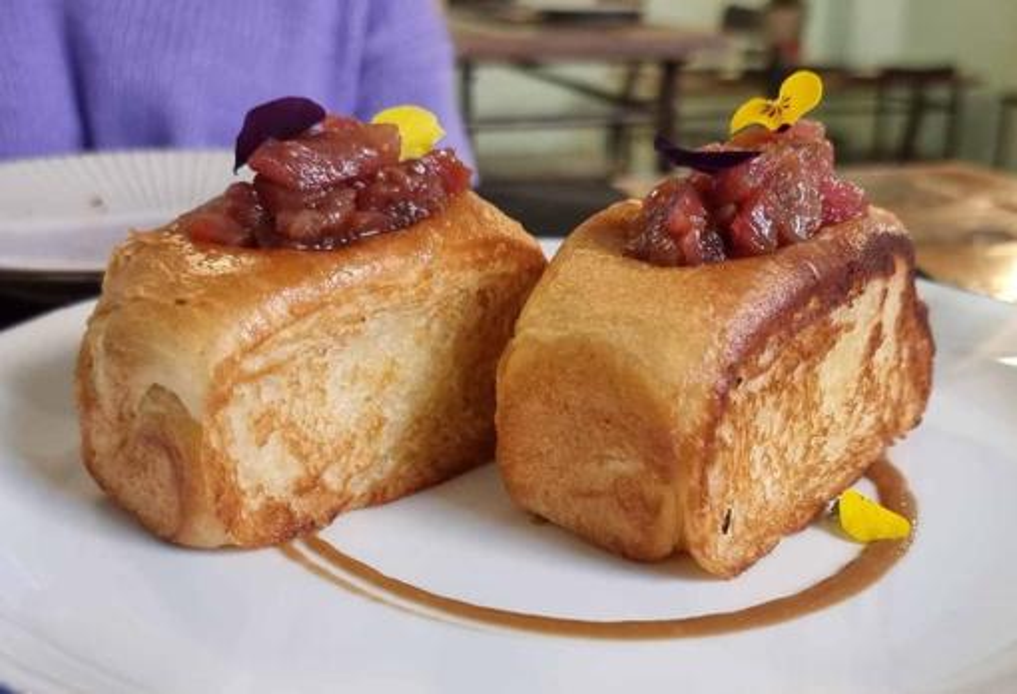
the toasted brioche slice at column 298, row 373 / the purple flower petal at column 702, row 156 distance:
9.4 centimetres
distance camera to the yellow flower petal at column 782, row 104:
38.9 centimetres
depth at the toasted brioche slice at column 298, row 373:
37.1 centimetres
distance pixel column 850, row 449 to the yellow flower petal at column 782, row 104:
7.8 centimetres
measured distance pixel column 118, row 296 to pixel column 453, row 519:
8.3 centimetres
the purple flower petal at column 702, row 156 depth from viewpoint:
37.2 centimetres
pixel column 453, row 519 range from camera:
38.1 centimetres
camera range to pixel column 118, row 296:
36.2 centimetres
